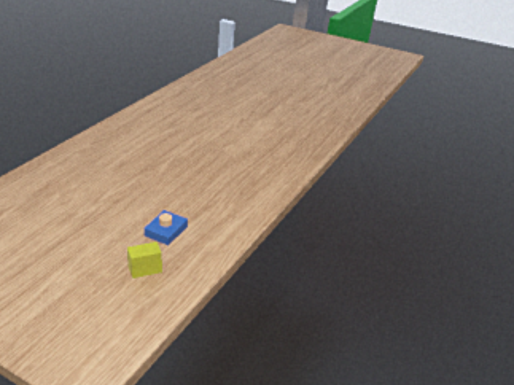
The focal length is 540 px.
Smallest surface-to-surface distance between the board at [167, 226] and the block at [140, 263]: 50 mm
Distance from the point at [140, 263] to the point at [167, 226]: 133 mm
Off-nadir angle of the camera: 57°
